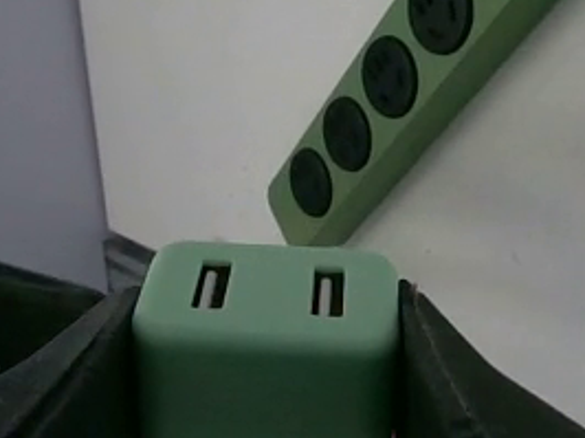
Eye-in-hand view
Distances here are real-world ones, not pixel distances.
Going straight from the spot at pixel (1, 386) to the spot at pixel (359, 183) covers thirteen inches.
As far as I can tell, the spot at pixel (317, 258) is six inches from the camera.
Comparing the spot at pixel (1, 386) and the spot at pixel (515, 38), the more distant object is the spot at pixel (515, 38).
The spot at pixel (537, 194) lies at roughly fourteen inches from the camera.
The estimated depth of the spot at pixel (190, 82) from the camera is twenty-four inches.
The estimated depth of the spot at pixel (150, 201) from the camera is twenty-eight inches.
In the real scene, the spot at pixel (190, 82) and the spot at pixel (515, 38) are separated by twelve inches, point to point.
